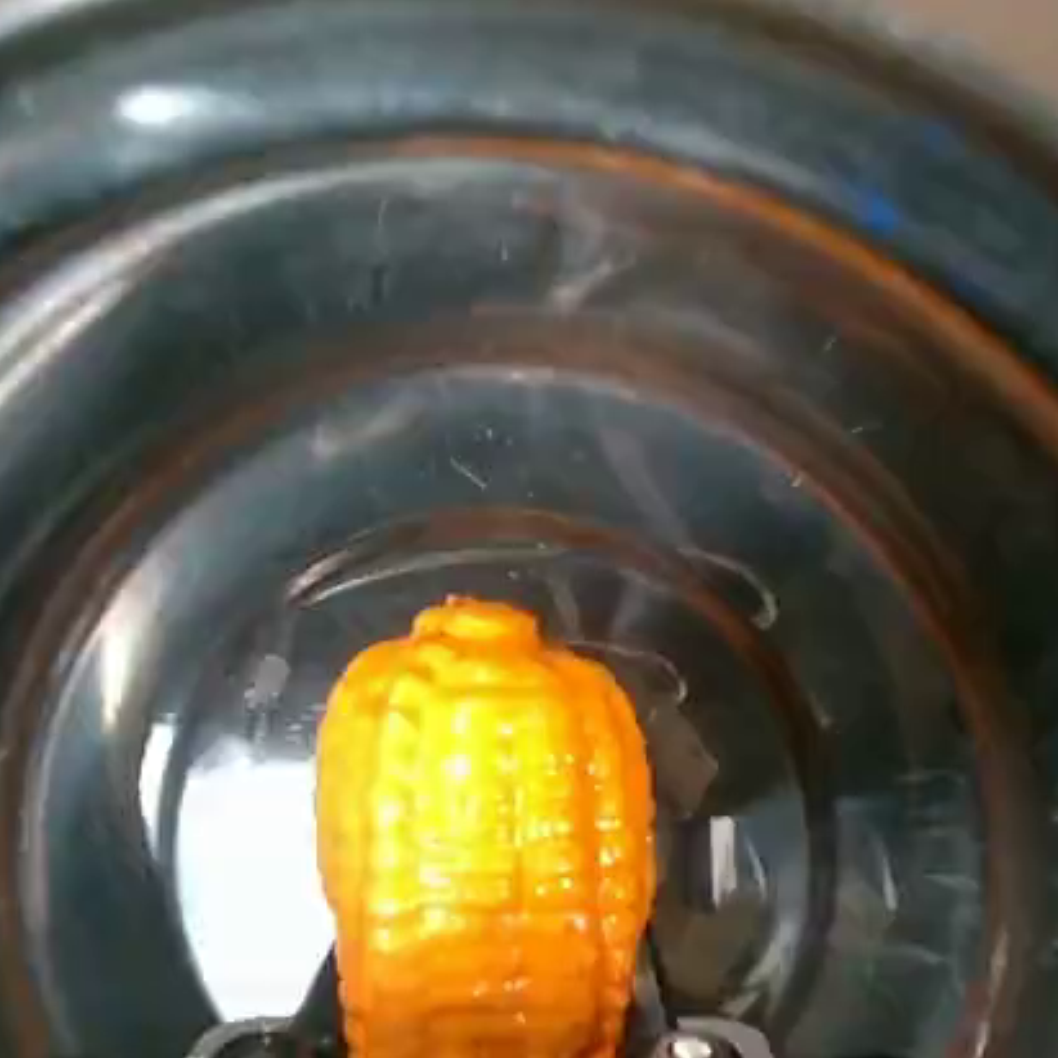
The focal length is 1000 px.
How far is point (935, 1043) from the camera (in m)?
0.184
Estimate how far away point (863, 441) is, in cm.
17.2
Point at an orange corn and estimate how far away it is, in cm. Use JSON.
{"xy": [487, 868], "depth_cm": 11.4}
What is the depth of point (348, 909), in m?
0.117
